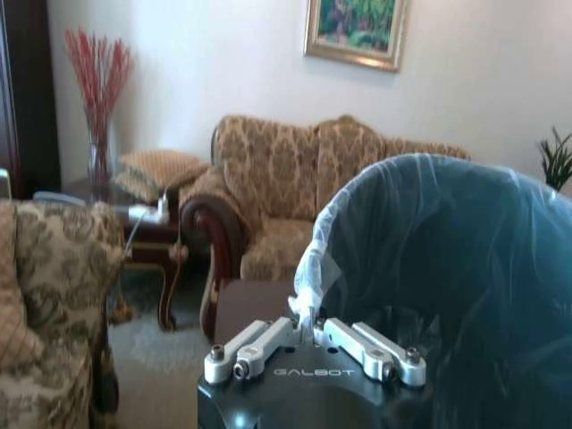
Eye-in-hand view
What's the distance to pixel <198, 34> from the camera position?
a. 116 centimeters
b. 216 centimeters
Answer: b
Find the distance between pixel <102, 44> and the camera.
a. 99 centimeters
b. 202 centimeters
Answer: b
I want the one farther from the camera, pixel <371, 127> or pixel <129, 331>.
a. pixel <371, 127>
b. pixel <129, 331>
Answer: a
